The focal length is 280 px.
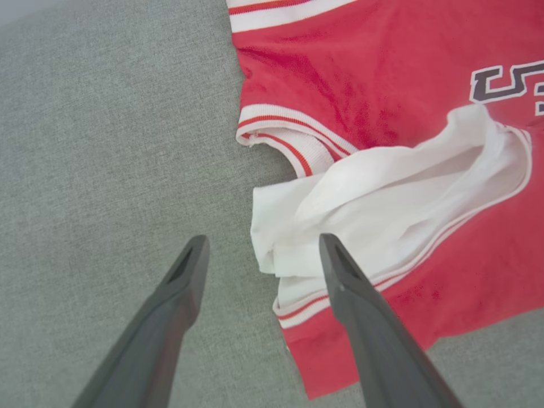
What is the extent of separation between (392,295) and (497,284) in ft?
0.21

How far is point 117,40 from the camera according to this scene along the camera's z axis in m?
0.21

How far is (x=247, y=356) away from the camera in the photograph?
6.69 inches

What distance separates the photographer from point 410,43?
0.603 feet

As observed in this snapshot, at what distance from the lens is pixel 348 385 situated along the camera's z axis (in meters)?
0.16

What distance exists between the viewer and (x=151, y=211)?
184mm

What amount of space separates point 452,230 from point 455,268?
0.02 meters

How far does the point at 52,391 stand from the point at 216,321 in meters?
0.12

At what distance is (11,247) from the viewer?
189mm

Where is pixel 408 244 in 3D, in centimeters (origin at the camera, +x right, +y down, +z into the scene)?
(7.8, 2.3, 16.0)

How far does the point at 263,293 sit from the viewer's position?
174 millimetres

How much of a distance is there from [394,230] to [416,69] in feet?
0.36

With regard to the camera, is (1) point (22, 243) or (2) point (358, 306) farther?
(1) point (22, 243)

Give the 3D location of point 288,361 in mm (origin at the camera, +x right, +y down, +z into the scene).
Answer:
(10, 95, 169)

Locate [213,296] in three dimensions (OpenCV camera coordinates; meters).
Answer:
(-0.036, 0.057, 0.174)

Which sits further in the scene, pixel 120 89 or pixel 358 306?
pixel 120 89

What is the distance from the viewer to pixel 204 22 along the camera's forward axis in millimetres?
206

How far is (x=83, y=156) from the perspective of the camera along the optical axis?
194mm

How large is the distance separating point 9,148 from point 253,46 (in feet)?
0.65

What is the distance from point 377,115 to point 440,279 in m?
0.11
